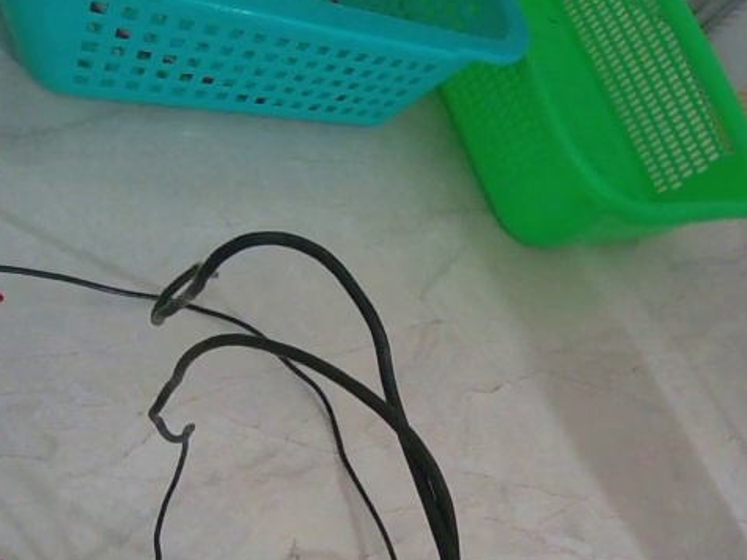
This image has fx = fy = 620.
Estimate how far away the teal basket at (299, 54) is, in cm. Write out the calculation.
Real size ≈ 23.1 cm
Edges: (21, 57), (519, 57)
Size in the image = 519 - 21 = 498 px
Distance = focal length · real size / size in the image = 620 · 23.1 / 498 = 28.8 cm
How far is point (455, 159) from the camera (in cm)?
43.4
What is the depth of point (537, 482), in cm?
36.6
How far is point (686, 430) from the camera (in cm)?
47.0
